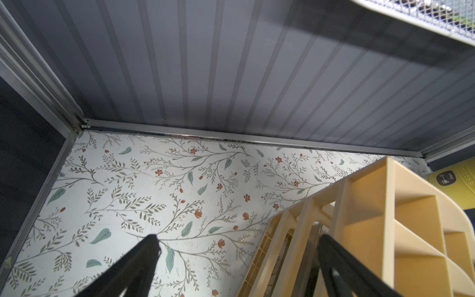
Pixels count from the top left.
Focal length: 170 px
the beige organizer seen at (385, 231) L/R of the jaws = right
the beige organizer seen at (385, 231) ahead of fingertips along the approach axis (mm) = 20
